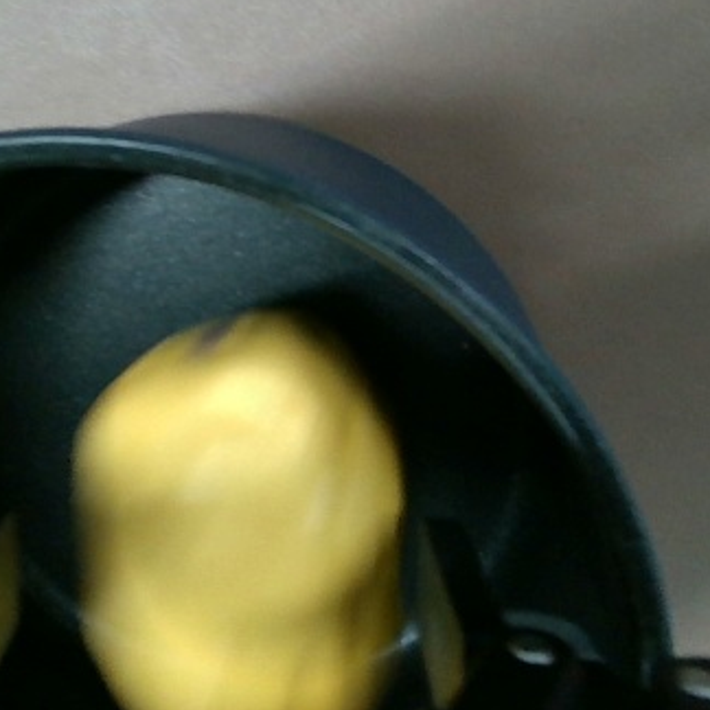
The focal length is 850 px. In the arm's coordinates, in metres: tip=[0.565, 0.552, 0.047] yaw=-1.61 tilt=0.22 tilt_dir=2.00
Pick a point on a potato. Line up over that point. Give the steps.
Potato: pixel (239, 566)
Where the gripper would land: (221, 548)
Gap right in the image ≈ 0.007 m
Gap up in the image ≈ 0.005 m (measured parallel to the ground, though from here the point appears below the landing spot)
Image right, in the arm's axes = (cos(yaw), sin(yaw)) = (cos(-1.61), sin(-1.61)) = (-0.039, -0.999)
Image up, in the arm's axes = (-sin(yaw), cos(yaw)) = (0.999, -0.039)
Move = gap right * image right + gap up * image up = 0.007 * (-0.039, -0.999) + 0.005 * (0.999, -0.039) = (0.005, -0.007) m
Goal = tip + move = (0.565, 0.552) + (0.005, -0.007) = (0.570, 0.545) m
Length of the move = sqrt(0.005^2 + (-0.007)^2) = 0.009 m
Lined up to begin with (within 0.02 m)? 0.009 < 0.02, so yes
